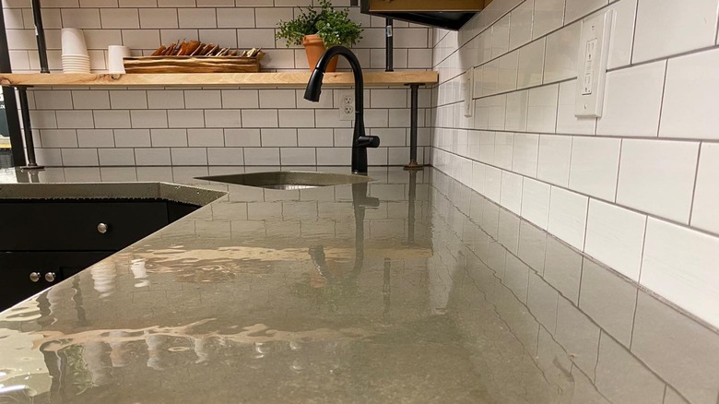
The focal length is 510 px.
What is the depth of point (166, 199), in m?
1.55
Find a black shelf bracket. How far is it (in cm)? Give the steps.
Pixel: (413, 127)
Opposite edges: (412, 169), (414, 84)
Size in pixels = sqrt((414 - 412)**2 + (169 - 84)**2) = 85 px
Actual size ~ 32.0 cm
Depth = focal length * actual size / size in pixels = 510 * 32.0 / 85 = 192.0 cm
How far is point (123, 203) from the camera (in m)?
1.55
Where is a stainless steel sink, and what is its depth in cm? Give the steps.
Pixel: (288, 179)
Opposite edges: (197, 177), (371, 179)
Size in pixels = sqrt((371 - 197)**2 + (179 - 177)**2) = 174 px
Actual size ~ 64.6 cm
Depth = focal length * actual size / size in pixels = 510 * 64.6 / 174 = 189.3 cm
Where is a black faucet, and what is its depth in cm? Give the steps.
Pixel: (359, 103)
Opposite edges: (327, 50), (366, 172)
Size in pixels = sqrt((366 - 327)**2 + (172 - 50)**2) = 128 px
Actual size ~ 43.6 cm
Depth = focal length * actual size / size in pixels = 510 * 43.6 / 128 = 173.7 cm
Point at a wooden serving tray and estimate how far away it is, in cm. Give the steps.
Pixel: (193, 65)
Opposite edges: (124, 65), (259, 65)
Size in pixels = 259 - 124 = 135 px
Actual size ~ 47.7 cm
Depth = focal length * actual size / size in pixels = 510 * 47.7 / 135 = 180.2 cm
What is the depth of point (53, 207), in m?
1.56
